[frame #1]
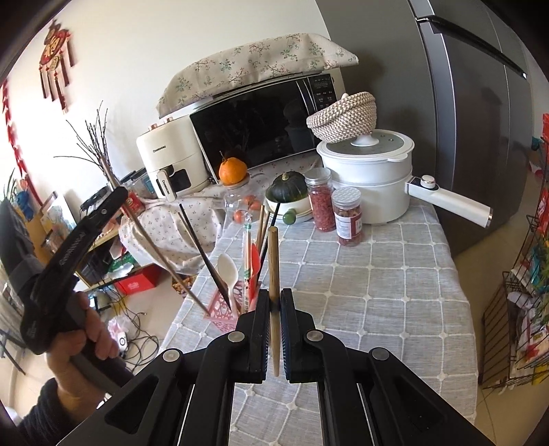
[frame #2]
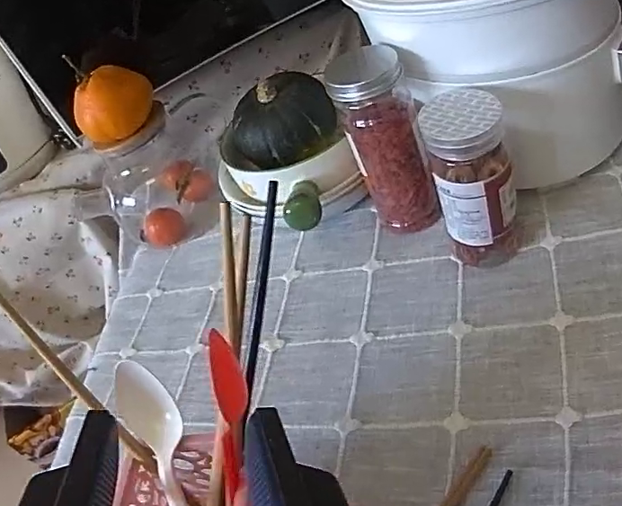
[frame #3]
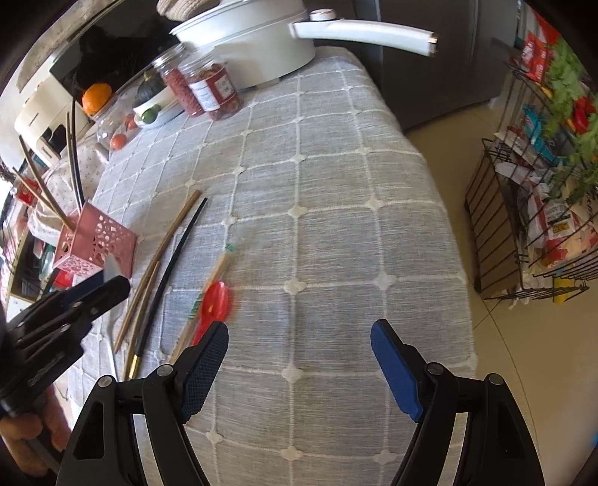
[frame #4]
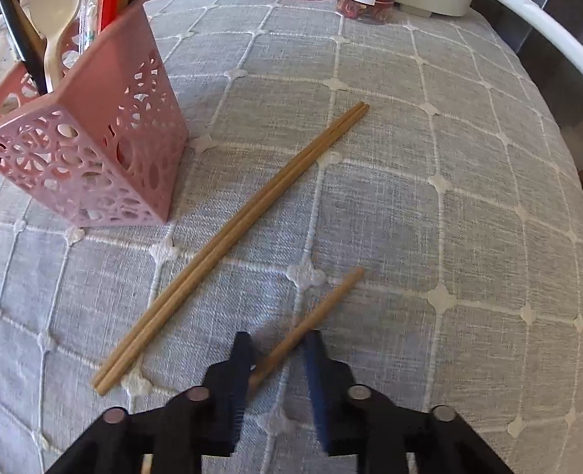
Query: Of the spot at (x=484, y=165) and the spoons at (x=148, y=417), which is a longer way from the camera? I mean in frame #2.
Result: spot at (x=484, y=165)
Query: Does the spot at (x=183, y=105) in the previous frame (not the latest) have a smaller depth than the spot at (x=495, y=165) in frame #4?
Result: No.
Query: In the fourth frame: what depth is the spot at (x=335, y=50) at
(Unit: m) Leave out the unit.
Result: 0.197
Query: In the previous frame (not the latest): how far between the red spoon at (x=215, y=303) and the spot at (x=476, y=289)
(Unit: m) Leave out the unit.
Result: 0.524
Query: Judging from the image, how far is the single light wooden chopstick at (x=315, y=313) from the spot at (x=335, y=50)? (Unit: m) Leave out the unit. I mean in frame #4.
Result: 0.207
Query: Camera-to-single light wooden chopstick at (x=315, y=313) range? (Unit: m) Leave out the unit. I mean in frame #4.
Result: 0.125
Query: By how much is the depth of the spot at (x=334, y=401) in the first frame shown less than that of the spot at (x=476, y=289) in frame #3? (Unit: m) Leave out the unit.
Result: 0.362
